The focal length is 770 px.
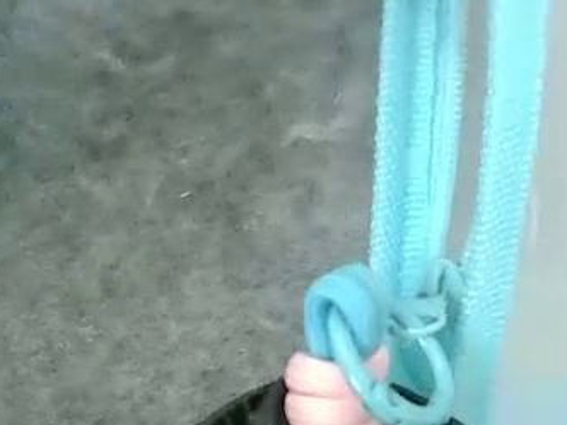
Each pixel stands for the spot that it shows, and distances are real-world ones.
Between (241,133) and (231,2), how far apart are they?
39 millimetres

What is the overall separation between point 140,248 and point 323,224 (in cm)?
5.8

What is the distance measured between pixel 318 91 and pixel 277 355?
3.40 inches

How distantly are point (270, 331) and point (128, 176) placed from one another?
0.066 meters

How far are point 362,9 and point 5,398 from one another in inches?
6.52

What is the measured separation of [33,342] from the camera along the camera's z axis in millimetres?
252

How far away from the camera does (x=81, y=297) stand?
251mm

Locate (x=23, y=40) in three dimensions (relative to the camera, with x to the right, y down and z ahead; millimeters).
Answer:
(-76, -50, 248)

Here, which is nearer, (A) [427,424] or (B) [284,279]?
(A) [427,424]

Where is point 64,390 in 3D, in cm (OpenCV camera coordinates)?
(-6.9, 5.7, 25.2)

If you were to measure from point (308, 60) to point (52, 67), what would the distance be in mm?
76

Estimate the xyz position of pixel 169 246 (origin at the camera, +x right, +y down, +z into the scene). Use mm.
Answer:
(-36, 11, 251)

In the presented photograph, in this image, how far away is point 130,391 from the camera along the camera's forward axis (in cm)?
25.3

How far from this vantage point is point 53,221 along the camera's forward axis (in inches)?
9.85

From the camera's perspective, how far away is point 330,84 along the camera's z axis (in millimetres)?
249

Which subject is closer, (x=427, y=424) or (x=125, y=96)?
(x=427, y=424)

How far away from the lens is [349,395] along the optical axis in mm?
124

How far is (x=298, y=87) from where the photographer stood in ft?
0.816

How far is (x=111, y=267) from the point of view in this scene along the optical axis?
0.251 metres

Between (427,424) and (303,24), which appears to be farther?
(303,24)

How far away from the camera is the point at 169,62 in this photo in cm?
24.8
